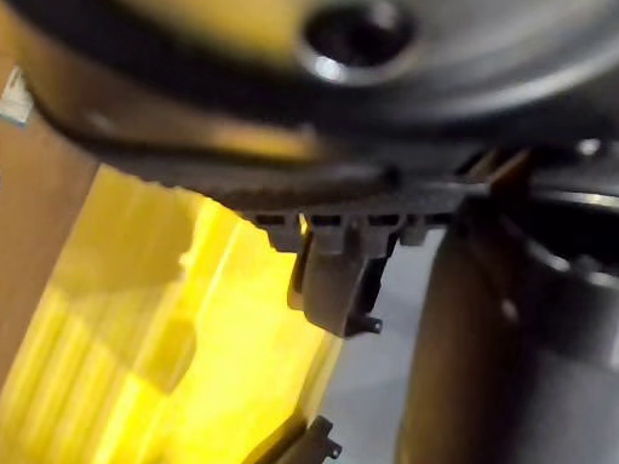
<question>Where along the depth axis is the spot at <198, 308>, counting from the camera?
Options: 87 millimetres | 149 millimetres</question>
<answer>149 millimetres</answer>
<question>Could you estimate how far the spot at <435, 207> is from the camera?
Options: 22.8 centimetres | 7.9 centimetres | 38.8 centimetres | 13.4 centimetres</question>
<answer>7.9 centimetres</answer>
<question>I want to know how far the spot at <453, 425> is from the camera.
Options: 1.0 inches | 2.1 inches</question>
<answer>2.1 inches</answer>
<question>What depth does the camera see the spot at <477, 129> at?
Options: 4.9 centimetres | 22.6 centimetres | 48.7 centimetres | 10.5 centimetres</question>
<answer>4.9 centimetres</answer>
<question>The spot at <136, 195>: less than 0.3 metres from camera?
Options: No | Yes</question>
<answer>Yes</answer>
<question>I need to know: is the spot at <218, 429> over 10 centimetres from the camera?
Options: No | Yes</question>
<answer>Yes</answer>
